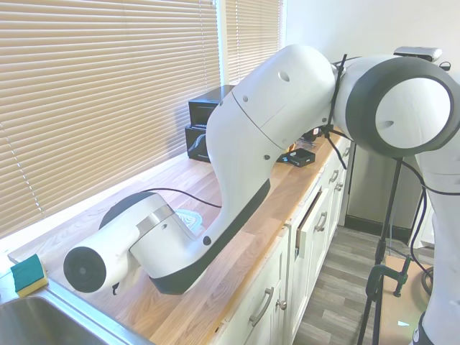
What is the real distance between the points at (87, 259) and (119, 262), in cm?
4.5
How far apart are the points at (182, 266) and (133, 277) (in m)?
0.24
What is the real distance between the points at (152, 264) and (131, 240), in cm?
4.9
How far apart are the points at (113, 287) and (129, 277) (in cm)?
3.5
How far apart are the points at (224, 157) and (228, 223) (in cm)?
9.9
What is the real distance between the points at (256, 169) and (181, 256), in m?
0.18
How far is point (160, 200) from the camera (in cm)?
47.0
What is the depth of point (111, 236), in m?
0.42
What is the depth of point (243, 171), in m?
0.36
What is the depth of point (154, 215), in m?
0.45
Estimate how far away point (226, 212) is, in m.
0.39
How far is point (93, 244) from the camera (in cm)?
40.9
